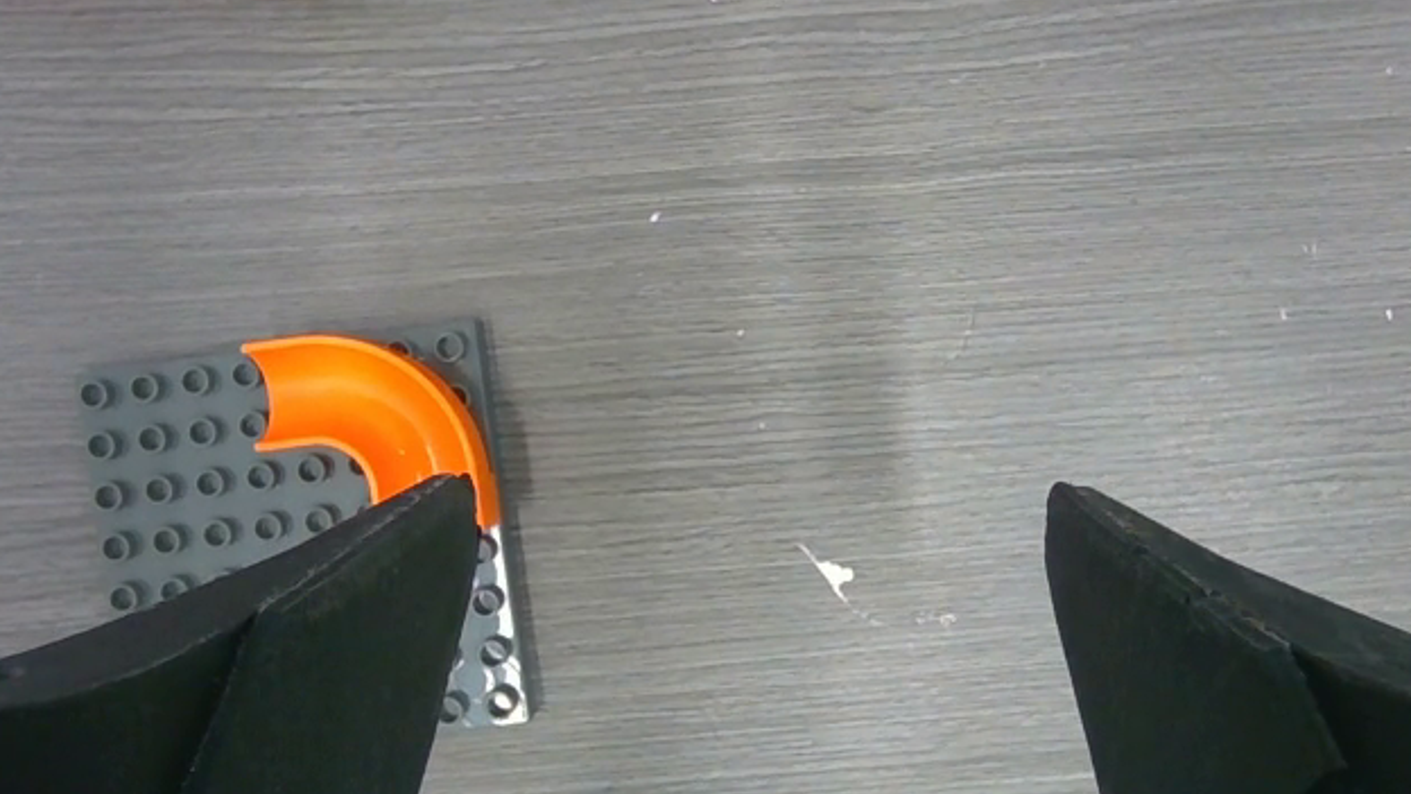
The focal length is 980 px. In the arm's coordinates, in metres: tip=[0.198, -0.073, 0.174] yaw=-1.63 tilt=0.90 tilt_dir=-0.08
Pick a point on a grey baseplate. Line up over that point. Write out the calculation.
Grey baseplate: pixel (206, 505)
Where the gripper would land: (755, 457)
Gap right in the image: about -0.170 m
Gap up in the image: about -0.015 m
Image right, in the arm's axes = (cos(yaw), sin(yaw)) = (cos(-1.63), sin(-1.63)) = (-0.059, -0.998)
Image up, in the arm's axes = (-sin(yaw), cos(yaw)) = (0.998, -0.059)
Move = gap right * image right + gap up * image up = -0.170 * (-0.059, -0.998) + (-0.015) * (0.998, -0.059) = (-0.005, 0.171) m
Goal = tip + move = (0.198, -0.073) + (-0.005, 0.171) = (0.193, 0.098) m
Distance to move = sqrt((-0.005)^2 + 0.171^2) = 0.171 m
Lined up before the move (within 0.02 m)? 0.171 >= 0.02, so no
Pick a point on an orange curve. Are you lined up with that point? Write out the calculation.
Orange curve: pixel (358, 401)
Where the gripper would land: (755, 457)
Gap right in the image: about -0.117 m
Gap up in the image: about 0.017 m
Image right, in the arm's axes = (cos(yaw), sin(yaw)) = (cos(-1.63), sin(-1.63)) = (-0.059, -0.998)
Image up, in the arm's axes = (-sin(yaw), cos(yaw)) = (0.998, -0.059)
Move = gap right * image right + gap up * image up = -0.117 * (-0.059, -0.998) + 0.017 * (0.998, -0.059) = (0.024, 0.116) m
Goal = tip + move = (0.198, -0.073) + (0.024, 0.116) = (0.222, 0.043) m
Distance to move = sqrt(0.024^2 + 0.116^2) = 0.118 m
Lined up (within 0.02 m)? 0.118 >= 0.02, so no
